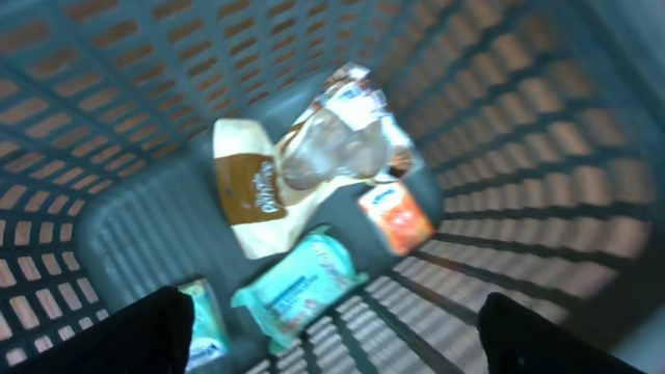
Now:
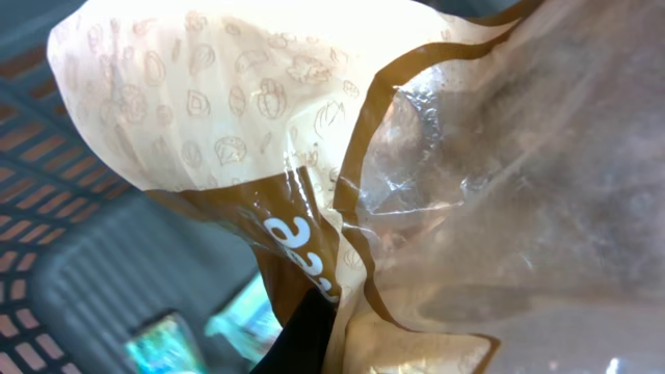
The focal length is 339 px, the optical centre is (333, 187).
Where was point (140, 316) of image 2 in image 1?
[171, 276]
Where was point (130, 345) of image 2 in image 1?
hidden
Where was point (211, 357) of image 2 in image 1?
[232, 328]
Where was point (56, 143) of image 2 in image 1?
[113, 95]
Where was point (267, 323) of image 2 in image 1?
[291, 304]
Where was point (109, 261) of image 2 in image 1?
[149, 218]
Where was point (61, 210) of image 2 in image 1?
[111, 162]
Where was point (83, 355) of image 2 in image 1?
[115, 304]
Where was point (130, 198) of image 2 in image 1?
[175, 161]
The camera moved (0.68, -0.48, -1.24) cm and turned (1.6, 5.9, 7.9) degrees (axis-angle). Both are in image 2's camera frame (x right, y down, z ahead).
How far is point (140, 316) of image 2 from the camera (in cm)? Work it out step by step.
Match in image 1: (171, 276)
Lens distortion: small
With the camera's turn undone = (171, 276) rotated by (-1.6, -5.9, -7.9) degrees = (140, 317)
Disparity in y = 317 − 316 = 1 px, too small to triangulate
Depth ≈ 34.0 cm
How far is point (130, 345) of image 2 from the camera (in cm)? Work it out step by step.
Match in image 1: hidden, so can't triangulate
Depth ≈ 31.1 cm
